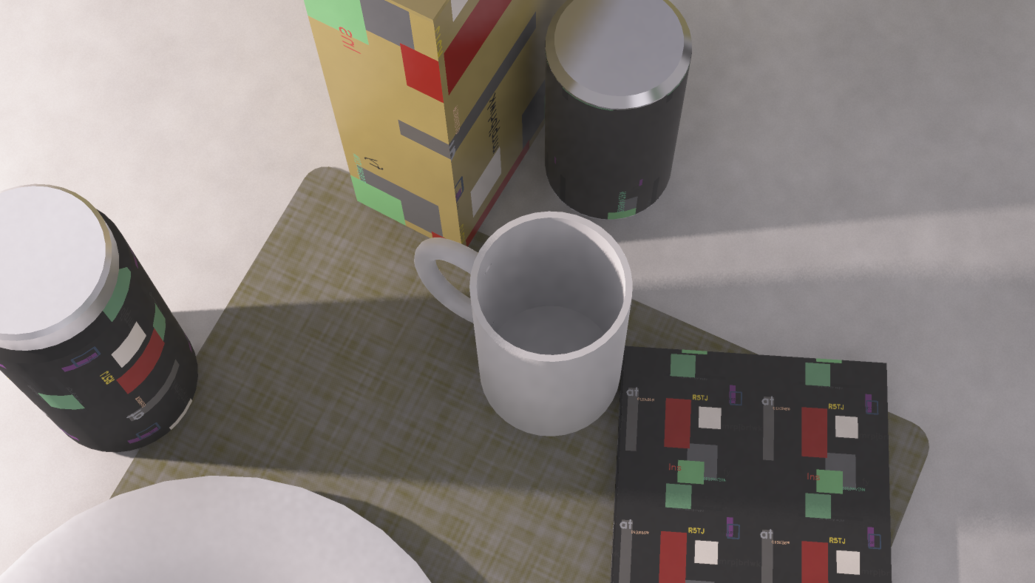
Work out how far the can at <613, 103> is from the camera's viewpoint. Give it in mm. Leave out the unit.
641
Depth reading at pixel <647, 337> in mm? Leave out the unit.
724
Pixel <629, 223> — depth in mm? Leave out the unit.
750
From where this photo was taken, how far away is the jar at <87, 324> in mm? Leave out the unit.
581
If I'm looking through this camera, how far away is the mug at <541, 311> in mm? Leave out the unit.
726
